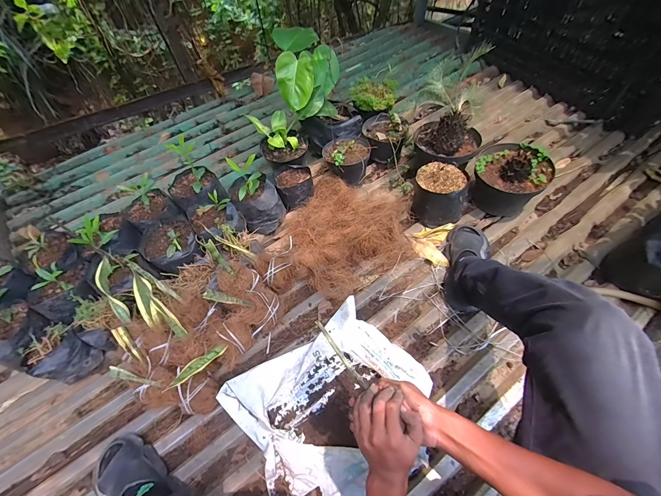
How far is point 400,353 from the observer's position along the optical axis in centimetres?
73.8

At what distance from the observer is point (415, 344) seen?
769 millimetres

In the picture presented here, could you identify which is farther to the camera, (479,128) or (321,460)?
(479,128)

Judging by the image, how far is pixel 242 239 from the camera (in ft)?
2.871

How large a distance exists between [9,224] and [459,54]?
2.121 meters

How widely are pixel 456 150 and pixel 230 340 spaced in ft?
2.944

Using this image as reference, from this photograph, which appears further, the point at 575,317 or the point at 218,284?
the point at 218,284

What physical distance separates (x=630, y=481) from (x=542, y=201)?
88.8 centimetres

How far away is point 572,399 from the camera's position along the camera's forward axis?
0.363 m

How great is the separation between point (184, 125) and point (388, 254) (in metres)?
1.201

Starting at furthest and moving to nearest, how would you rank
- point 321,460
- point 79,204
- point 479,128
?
point 479,128
point 79,204
point 321,460

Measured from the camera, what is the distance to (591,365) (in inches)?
13.92

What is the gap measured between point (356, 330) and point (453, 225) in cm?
47.0

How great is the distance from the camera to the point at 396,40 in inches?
64.13

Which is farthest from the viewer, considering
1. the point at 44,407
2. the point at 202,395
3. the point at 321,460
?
the point at 44,407

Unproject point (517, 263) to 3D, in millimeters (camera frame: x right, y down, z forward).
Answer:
(570, 47, 895)

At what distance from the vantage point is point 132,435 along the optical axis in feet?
2.274

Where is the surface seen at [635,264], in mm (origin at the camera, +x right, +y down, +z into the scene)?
(746, 40, 718)

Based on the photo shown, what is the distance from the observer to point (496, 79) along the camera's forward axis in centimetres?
148.9

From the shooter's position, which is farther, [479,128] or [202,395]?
[479,128]

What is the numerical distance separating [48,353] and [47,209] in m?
0.735

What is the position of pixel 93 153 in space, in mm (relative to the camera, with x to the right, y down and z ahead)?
(-1066, -427, 1325)

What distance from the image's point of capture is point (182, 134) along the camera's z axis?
1.373m
